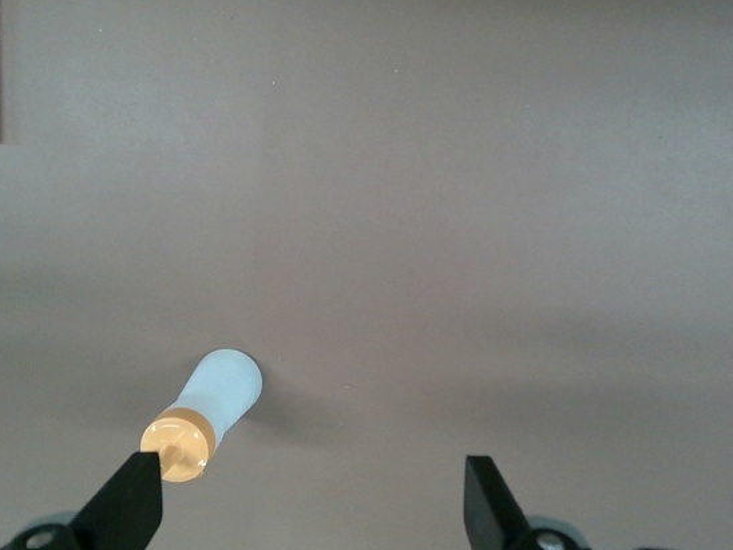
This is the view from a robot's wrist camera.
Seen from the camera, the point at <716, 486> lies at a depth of 54.8 centimetres.
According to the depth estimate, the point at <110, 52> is 48.9 centimetres from the camera.
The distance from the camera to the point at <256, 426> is 54.4 centimetres.
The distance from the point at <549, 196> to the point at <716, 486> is 35.6 centimetres.
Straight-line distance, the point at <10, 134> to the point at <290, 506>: 48.2 centimetres.
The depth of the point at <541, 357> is 52.9 centimetres.
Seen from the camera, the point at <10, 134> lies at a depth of 50.2 centimetres.
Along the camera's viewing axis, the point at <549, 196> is 50.5 centimetres out.
